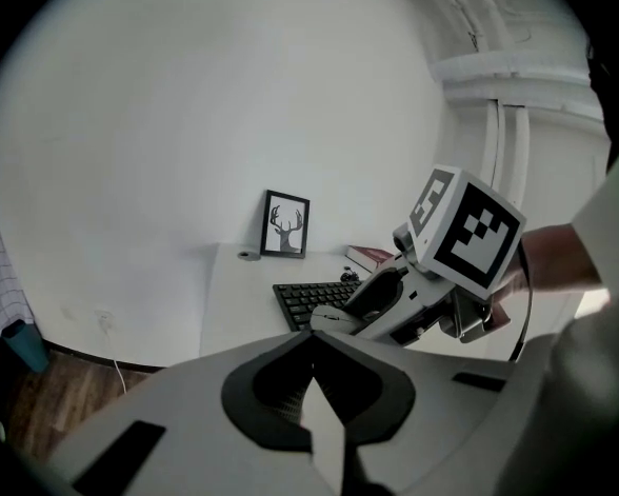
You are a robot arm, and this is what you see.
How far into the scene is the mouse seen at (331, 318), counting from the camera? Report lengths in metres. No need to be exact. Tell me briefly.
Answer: The camera is separated from the mouse seen at (331, 318) by 0.17 m.
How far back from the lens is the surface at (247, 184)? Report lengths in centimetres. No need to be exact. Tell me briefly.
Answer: The z-distance from the camera to the surface at (247, 184) is 45 cm.
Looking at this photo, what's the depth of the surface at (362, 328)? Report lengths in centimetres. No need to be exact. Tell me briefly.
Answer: The range from the camera to the surface at (362, 328) is 14 cm.
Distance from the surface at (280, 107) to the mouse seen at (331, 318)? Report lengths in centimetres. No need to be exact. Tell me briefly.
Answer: Between the mouse seen at (331, 318) and the surface at (280, 107), the distance is 57 cm.
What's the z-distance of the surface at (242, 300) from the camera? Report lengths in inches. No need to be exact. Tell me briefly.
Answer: From the lens, the surface at (242, 300) is about 10 in away.
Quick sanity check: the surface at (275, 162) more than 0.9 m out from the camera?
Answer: No.
